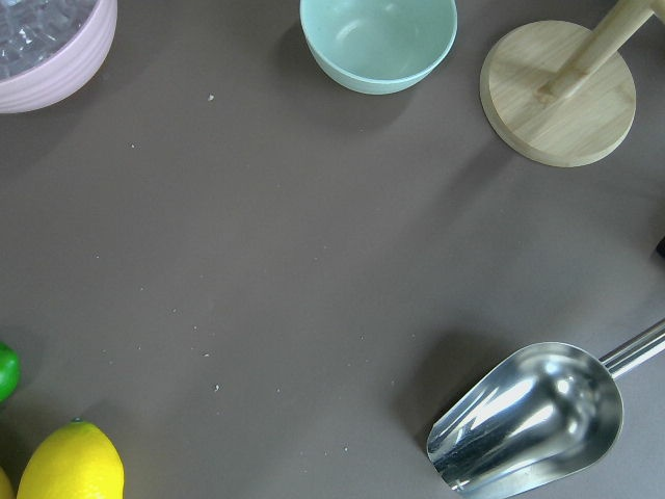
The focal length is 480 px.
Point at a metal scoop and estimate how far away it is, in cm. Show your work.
Location: (530, 416)
Edge pixels: (530, 345), (577, 471)
Size in the image = √((577 − 530)² + (471 − 345)²) = 134 px
Real size ≈ 9.8 cm
Distance = focal length × real size / size in the image = 480 × 9.8 / 134 = 35.1 cm
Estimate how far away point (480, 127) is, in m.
0.450
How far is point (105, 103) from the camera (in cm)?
43.1
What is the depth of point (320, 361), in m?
0.393
